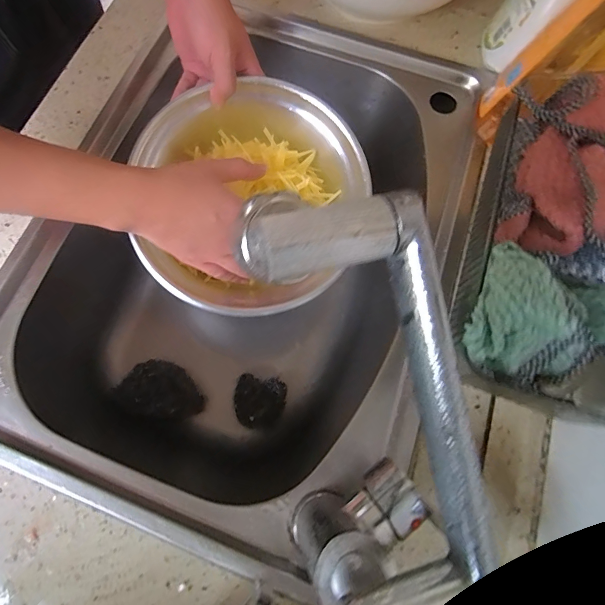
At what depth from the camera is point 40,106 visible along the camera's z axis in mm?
383

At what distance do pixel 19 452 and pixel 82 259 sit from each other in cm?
27.9

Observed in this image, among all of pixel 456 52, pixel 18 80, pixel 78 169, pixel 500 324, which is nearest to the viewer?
pixel 500 324

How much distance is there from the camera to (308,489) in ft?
1.115

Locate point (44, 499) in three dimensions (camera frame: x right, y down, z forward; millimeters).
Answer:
(-210, 157, 307)

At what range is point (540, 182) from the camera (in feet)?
0.908

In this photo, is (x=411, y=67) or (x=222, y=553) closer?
(x=222, y=553)

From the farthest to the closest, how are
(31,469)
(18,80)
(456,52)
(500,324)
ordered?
(456,52), (18,80), (31,469), (500,324)

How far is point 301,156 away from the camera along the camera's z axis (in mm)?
447

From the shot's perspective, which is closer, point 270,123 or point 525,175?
point 525,175

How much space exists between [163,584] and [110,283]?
364mm

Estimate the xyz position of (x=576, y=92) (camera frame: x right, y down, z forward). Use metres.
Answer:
(0.192, -0.151, 0.281)

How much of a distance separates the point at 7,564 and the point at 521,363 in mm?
394

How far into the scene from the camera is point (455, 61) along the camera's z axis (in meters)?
0.453

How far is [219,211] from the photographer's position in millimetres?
332

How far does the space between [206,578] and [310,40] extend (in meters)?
0.558

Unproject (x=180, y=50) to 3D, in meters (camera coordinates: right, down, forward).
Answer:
(-0.134, -0.277, 0.382)

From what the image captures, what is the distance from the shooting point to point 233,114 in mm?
439

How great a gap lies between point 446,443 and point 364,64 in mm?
436

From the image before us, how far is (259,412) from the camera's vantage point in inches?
18.59

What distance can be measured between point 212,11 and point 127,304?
0.380 m

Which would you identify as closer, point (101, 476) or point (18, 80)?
point (101, 476)

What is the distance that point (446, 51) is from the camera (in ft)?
1.503
